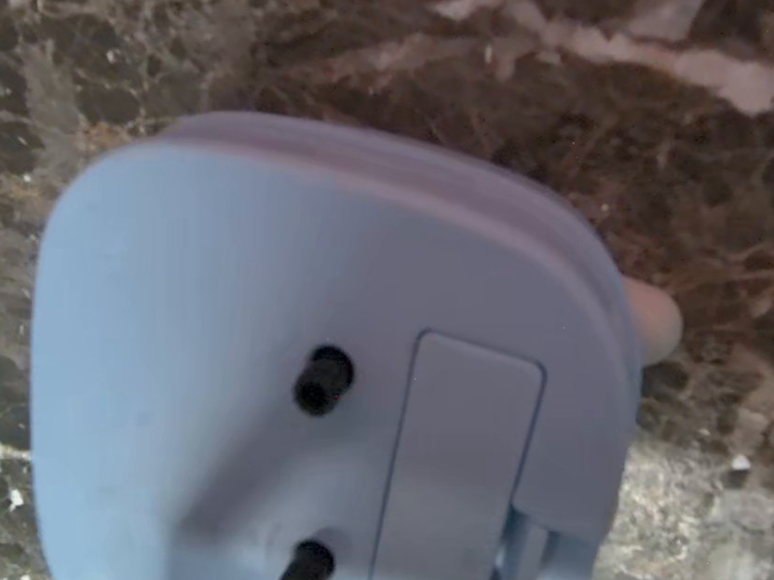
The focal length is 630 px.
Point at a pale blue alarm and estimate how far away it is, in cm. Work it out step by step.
Pixel: (258, 407)
Opposite edges: (33, 352), (612, 516)
Apparent size = √((612 - 33)² + (516 - 352)²) = 602 px
Actual size ≈ 8.7 cm
Depth = focal length × actual size / apparent size = 630 × 8.7 / 602 = 9.1 cm
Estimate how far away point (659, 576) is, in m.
0.13
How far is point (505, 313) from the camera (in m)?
0.08
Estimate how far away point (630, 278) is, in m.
0.11
